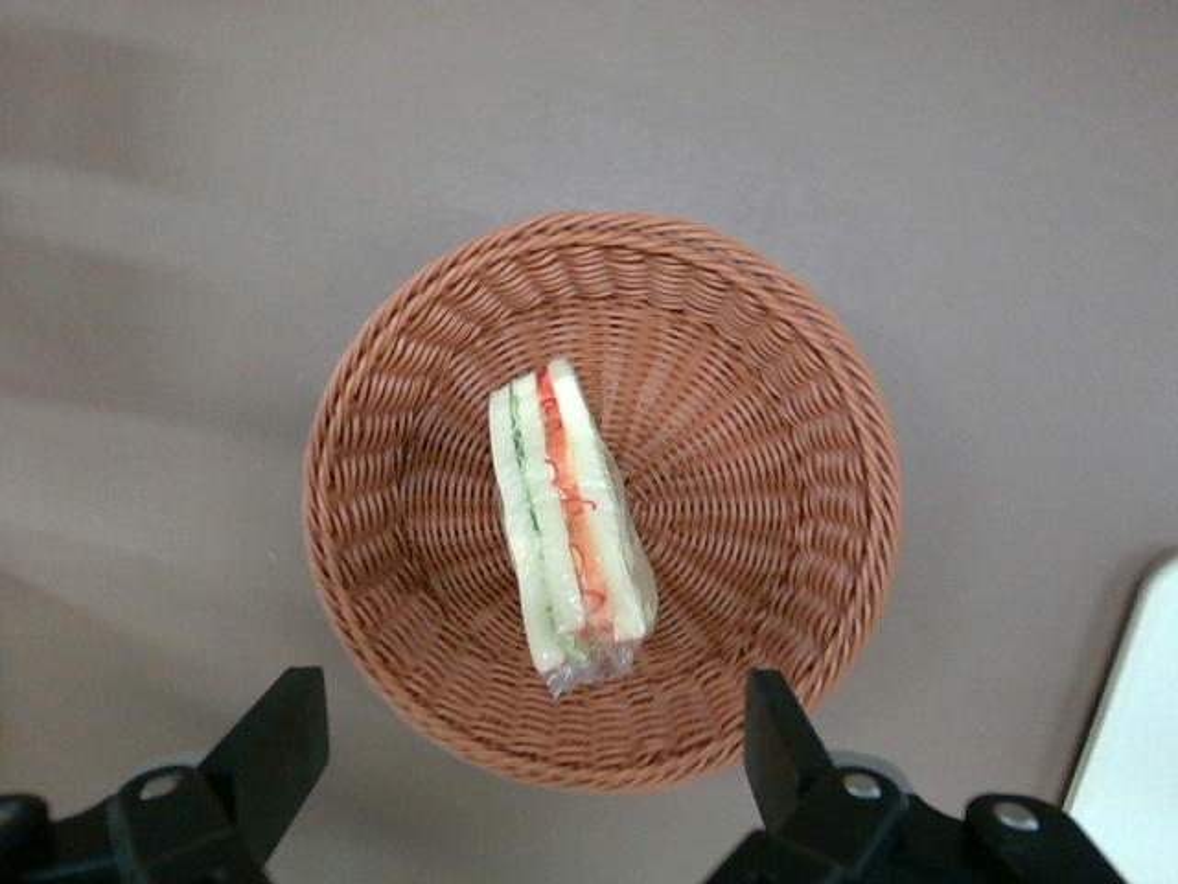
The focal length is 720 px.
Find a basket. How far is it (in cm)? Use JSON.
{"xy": [810, 433], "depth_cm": 37.2}
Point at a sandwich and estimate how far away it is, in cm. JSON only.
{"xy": [569, 529], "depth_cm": 30.5}
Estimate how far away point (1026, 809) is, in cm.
9.5
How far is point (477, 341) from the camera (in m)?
0.380
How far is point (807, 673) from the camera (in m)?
0.360
